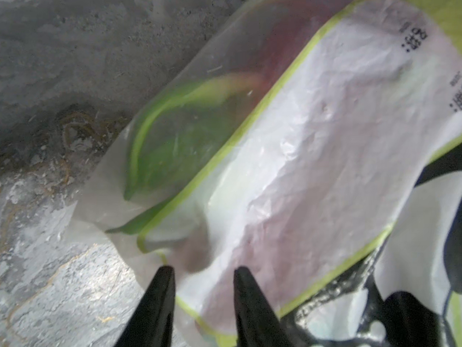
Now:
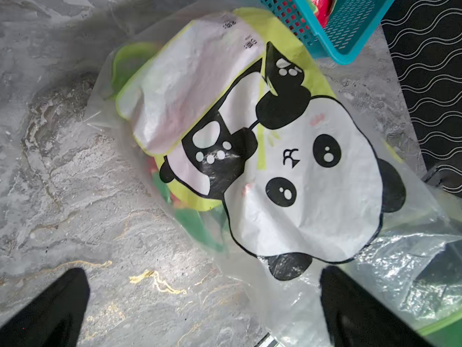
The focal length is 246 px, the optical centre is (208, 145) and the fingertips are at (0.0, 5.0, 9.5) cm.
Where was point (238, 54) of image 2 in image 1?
[437, 128]
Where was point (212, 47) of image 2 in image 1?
[370, 103]
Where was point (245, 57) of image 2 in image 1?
[446, 134]
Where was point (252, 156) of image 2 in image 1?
out of view
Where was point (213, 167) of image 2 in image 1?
out of view
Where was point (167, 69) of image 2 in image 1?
[262, 156]
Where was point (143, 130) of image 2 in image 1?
[200, 284]
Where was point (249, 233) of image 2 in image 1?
out of view
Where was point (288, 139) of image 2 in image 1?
out of view
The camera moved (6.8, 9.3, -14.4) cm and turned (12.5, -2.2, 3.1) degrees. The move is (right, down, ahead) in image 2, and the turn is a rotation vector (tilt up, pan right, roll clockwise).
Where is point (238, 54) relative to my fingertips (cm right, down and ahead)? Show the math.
Match in image 1: (437, 128)
Lens distortion: small
Corrected for the turn = (437, 128) rotated by (-12.5, 2.2, -3.1) degrees = (456, 169)
Shift in x = 456 - 238 = 218 px
Pixels from centre = 456 - 208 = 248 px
Depth = (focal length * move right - pixels from centre * move ahead) / shift = (246 * 6.8 - 248 * (-14.4)) / 218 = (1672.8 - (-3571.2)) / 218 = 5244 / 218 = 24.1 cm
Right of the camera ≈ 3.0 cm
Down from the camera ≈ -8.3 cm
Offset = (right, down, depth) - fingertips = (3.0, -8.3, 24.1) - (0.0, 5.0, 9.5) = (3.0, -13.3, 14.6) cm
Is that point where the fingertips would close? no
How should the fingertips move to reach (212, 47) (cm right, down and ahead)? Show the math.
Match in image 1: (370, 103)
Lens distortion: small
Corrected for the turn = (370, 103) rotated by (-12.5, 2.2, -3.1) degrees = (380, 148)
Shift in x = 380 - 212 = 168 px
Pixels from centre = 380 - 208 = 172 px
Depth = (focal length * move right - pixels from centre * move ahead) / shift = (246 * 6.8 - 172 * (-14.4)) / 168 = (1672.8 - (-2476.8)) / 168 = 4149.6 / 168 = 24.7 cm
Right of the camera ≈ 0.5 cm
Down from the camera ≈ -9.2 cm
Offset = (right, down, depth) - fingertips = (0.5, -9.2, 24.7) - (0.0, 5.0, 9.5) = (0.5, -14.2, 15.2) cm
Is that point where the fingertips would close? no
